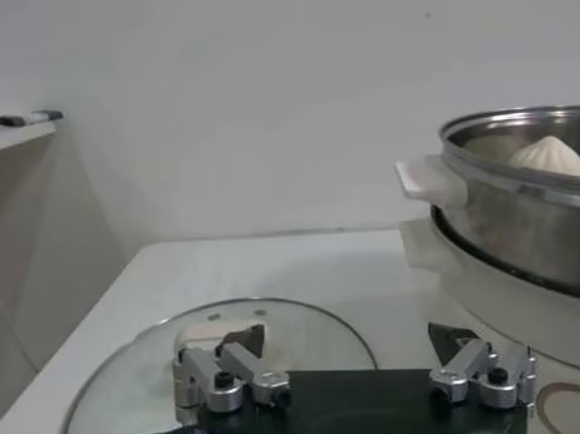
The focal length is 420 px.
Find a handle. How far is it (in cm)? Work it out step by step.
Pixel: (432, 185)
Opposite edges: (399, 181), (463, 181)
Span in pixels = 463 - 399 = 64 px
Real span ≈ 4.9 cm
Depth = focal length * real span / span in pixels = 420 * 4.9 / 64 = 32.2 cm
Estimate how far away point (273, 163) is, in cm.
66.0
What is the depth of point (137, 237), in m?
0.711
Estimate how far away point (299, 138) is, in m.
0.644
